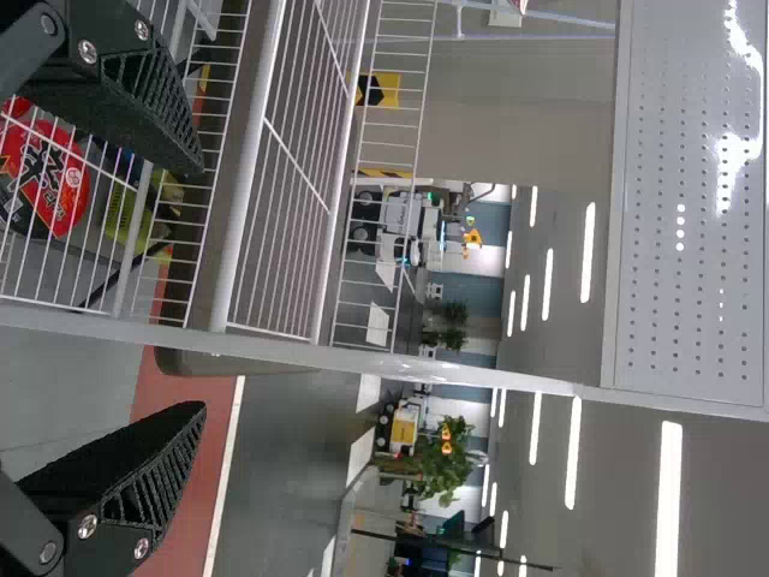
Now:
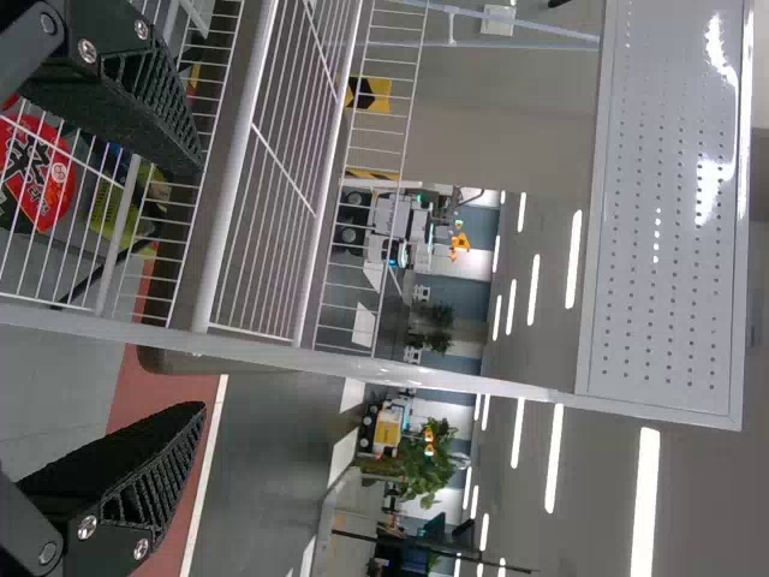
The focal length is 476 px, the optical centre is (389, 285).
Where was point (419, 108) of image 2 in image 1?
[431, 104]
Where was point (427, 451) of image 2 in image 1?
[444, 449]
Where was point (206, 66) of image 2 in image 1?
[215, 66]
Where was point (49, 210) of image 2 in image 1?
[65, 215]
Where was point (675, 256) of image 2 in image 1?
[702, 243]
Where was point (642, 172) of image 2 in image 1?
[664, 157]
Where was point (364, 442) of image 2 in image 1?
[381, 442]
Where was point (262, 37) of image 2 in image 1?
[272, 30]
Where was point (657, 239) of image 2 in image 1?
[682, 226]
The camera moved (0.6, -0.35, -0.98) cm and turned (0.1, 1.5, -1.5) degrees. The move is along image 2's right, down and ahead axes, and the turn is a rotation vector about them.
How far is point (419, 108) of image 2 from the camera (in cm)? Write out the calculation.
Same point in image 1: (431, 104)
Lens distortion: small
Without the rotation = (431, 104) rotated by (-0.1, -1.5, 1.5) degrees = (423, 106)
Shift in x = 423 - 419 = 4 px, too small to triangulate
Depth by eye ≈ 179.0 cm
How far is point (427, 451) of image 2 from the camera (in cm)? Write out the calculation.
Same point in image 1: (444, 449)
Lens distortion: small
Without the rotation = (444, 449) rotated by (-0.1, -1.5, 1.5) degrees = (427, 451)
Shift in x = 427 - 427 = 0 px, too small to triangulate
Depth by eye ≈ 848.1 cm
